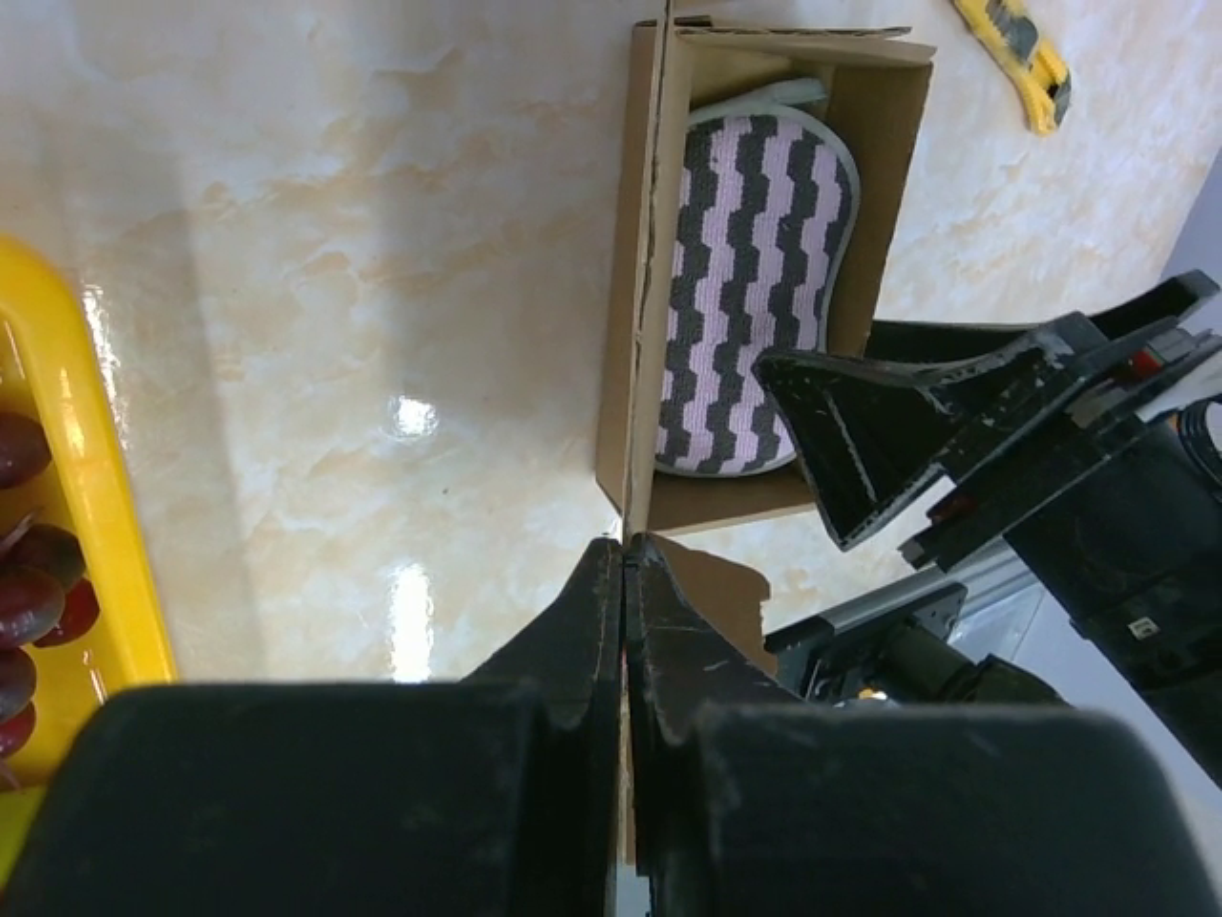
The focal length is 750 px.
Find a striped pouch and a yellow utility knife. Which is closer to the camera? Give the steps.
Striped pouch: pixel (770, 191), depth ≈ 27.4 cm
Yellow utility knife: pixel (1003, 27), depth ≈ 34.9 cm
Depths: 27.4 < 34.9
Closer: striped pouch
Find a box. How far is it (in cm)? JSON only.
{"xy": [863, 113], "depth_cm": 27.2}
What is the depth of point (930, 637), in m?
0.588
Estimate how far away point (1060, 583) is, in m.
0.216
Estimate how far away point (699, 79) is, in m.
0.266
